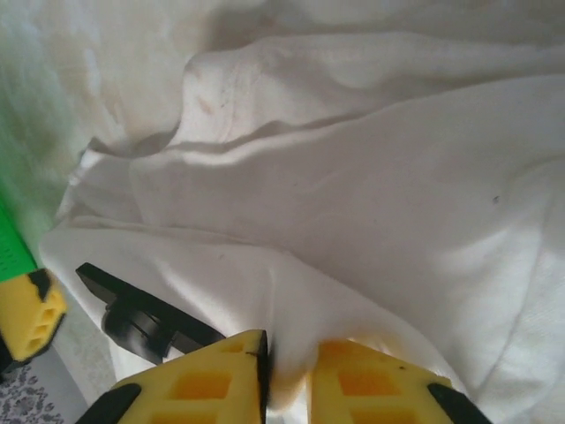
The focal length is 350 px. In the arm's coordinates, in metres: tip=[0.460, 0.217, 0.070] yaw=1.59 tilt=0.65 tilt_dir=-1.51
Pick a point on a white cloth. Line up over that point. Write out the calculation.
White cloth: pixel (346, 185)
Going straight down, the gripper lands at: (367, 258)
Gap right in the image ≈ -0.011 m
Gap up in the image ≈ 0.026 m
Image right, in the arm's axes = (cos(yaw), sin(yaw)) = (cos(1.59), sin(1.59)) = (-0.019, 1.000)
Image up, in the arm's axes = (-sin(yaw), cos(yaw)) = (-1.000, -0.019)
Move = gap right * image right + gap up * image up = -0.011 * (-0.019, 1.000) + 0.026 * (-1.000, -0.019) = (-0.026, -0.011) m
Goal = tip + move = (0.460, 0.217) + (-0.026, -0.011) = (0.434, 0.206) m
Length of the move = sqrt((-0.026)^2 + (-0.011)^2) = 0.028 m
Lined up before the move (within 0.02 m)? 0.028 >= 0.02, so no
